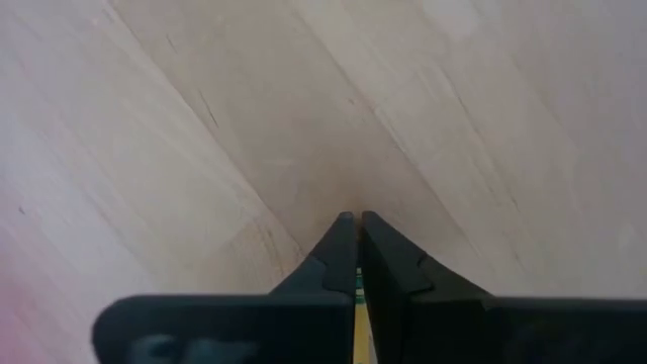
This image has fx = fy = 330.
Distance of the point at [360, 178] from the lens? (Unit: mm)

The point at [360, 178] sits about 110 mm away.

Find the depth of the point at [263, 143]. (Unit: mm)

110 mm.

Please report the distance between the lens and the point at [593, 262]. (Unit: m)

The camera is 0.111 m from the point at [593, 262].

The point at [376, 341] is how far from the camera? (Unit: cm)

Somewhere near 7.8 cm.

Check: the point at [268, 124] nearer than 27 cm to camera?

yes

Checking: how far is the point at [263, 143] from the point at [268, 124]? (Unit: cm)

~0.6 cm

